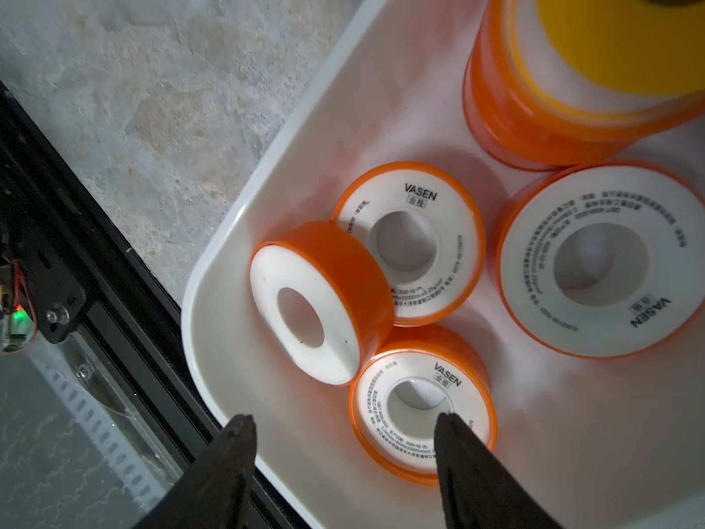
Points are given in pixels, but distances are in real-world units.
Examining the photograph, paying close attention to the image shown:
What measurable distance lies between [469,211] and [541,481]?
111 mm

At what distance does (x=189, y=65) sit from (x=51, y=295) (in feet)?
0.63

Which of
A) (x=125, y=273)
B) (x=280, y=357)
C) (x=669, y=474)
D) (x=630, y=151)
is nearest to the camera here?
(x=669, y=474)

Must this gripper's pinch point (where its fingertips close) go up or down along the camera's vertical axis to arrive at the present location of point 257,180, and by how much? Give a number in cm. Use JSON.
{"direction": "up", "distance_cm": 7.9}

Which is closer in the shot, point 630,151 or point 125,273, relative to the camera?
point 630,151

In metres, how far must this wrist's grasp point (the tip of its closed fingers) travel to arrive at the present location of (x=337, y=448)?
0.07

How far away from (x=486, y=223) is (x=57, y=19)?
268mm

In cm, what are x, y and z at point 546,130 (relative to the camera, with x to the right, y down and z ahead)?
(5.8, -3.8, 9.2)

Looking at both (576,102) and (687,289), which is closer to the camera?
(576,102)

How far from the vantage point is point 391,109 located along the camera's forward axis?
140 mm

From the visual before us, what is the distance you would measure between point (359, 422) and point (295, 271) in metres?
0.09

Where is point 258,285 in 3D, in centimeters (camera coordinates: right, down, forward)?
(-4.4, 0.9, 13.7)

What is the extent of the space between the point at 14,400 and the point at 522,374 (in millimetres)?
424

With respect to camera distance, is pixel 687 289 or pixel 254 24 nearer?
pixel 687 289

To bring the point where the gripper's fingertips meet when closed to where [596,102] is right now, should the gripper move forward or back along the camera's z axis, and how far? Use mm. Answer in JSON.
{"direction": "back", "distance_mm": 18}

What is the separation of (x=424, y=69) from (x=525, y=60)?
0.06m

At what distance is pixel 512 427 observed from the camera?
15.2 centimetres

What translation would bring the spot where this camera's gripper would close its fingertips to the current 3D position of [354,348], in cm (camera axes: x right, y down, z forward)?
(0.5, -1.8, 2.6)

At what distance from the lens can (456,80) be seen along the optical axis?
0.13m

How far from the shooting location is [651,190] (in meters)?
0.11

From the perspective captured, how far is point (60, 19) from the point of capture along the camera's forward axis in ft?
0.55

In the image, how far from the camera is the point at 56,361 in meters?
0.24

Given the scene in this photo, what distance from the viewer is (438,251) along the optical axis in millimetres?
133

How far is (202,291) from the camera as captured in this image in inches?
4.98

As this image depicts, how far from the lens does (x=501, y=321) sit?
0.500 ft

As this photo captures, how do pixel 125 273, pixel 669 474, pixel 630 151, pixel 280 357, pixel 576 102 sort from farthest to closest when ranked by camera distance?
pixel 125 273
pixel 280 357
pixel 630 151
pixel 669 474
pixel 576 102

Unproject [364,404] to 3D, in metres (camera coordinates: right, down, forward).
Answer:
(0.006, 0.067, 0.155)
